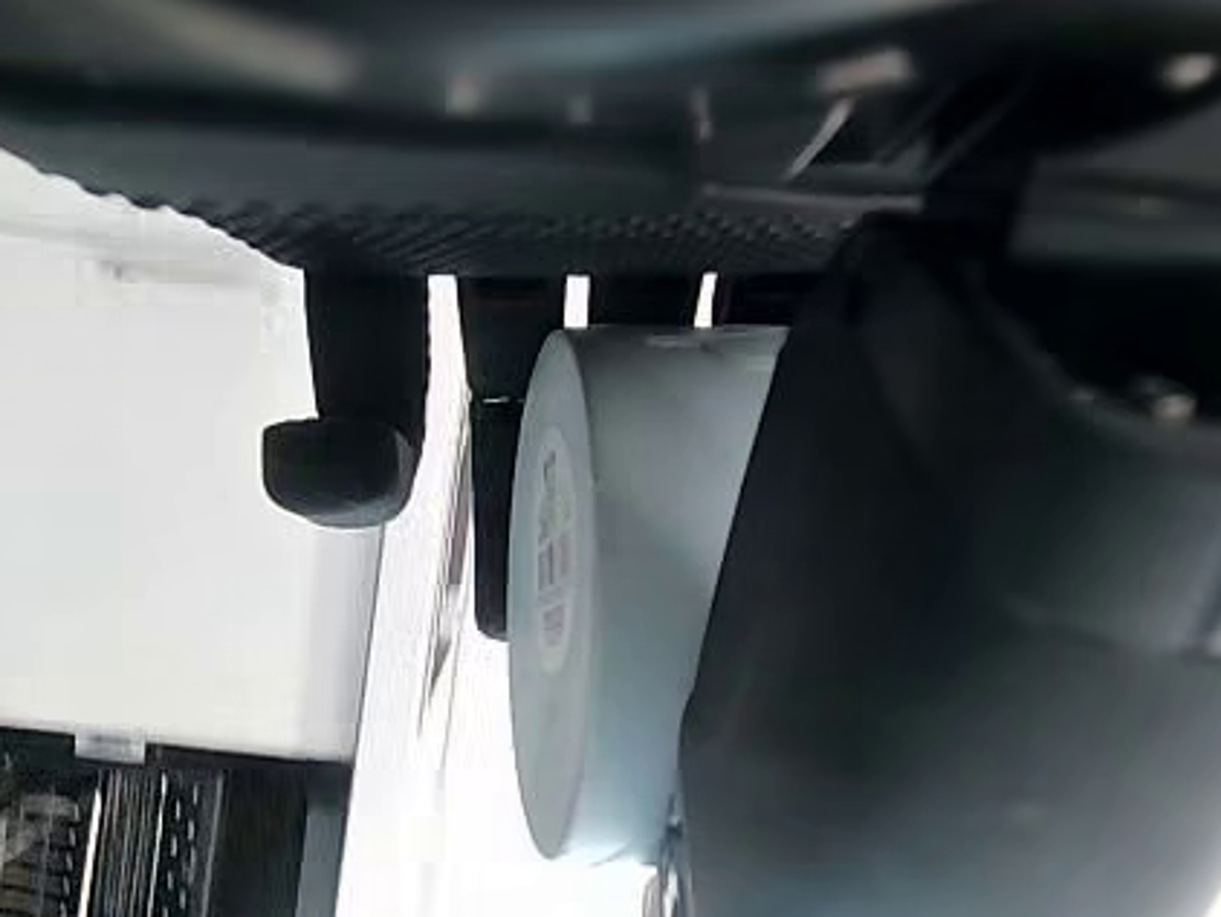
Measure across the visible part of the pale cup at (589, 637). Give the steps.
True size ≈ 6.1 cm
Opposite edges: (538, 849), (665, 329)
Apparent size = √((665 − 538)² + (849 − 329)²) = 535 px
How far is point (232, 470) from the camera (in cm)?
70.4
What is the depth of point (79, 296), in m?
0.692
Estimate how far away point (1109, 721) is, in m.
0.047
